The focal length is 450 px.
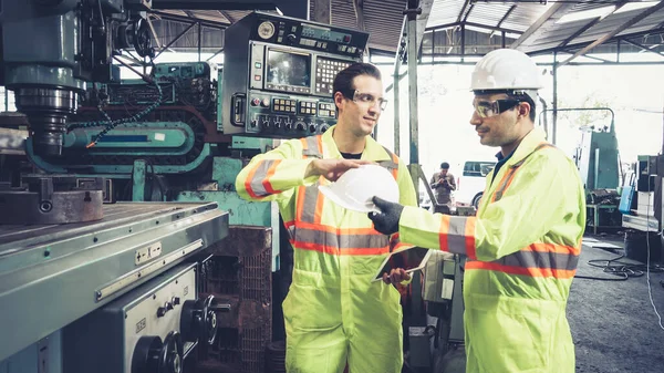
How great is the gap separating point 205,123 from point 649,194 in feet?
19.6

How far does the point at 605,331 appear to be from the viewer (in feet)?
11.2

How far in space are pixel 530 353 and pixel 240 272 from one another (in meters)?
1.27

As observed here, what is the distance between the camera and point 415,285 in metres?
2.63

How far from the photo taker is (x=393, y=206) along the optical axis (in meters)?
1.19

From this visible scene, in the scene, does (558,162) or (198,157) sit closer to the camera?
(558,162)

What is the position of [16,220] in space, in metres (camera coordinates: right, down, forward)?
(-0.70, 0.08, 1.00)

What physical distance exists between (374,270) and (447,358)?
3.10 ft

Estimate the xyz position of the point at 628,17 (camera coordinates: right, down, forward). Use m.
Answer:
(4.87, -2.78, 7.41)

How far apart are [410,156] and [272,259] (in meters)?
1.00

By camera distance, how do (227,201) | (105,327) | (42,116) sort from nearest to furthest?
(105,327) → (42,116) → (227,201)

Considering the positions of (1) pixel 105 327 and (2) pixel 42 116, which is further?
(2) pixel 42 116

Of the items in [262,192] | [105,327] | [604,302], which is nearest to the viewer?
[105,327]

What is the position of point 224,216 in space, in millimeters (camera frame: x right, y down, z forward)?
(-375, 104, 1566)

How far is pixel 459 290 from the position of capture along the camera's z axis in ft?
7.24

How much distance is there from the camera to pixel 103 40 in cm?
122

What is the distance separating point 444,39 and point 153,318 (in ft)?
36.5

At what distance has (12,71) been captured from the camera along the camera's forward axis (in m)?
1.08

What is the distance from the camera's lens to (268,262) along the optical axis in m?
2.07

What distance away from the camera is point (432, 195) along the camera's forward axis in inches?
105

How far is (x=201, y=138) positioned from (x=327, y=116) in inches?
25.8

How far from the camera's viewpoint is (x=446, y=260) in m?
2.27

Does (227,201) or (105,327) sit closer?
(105,327)
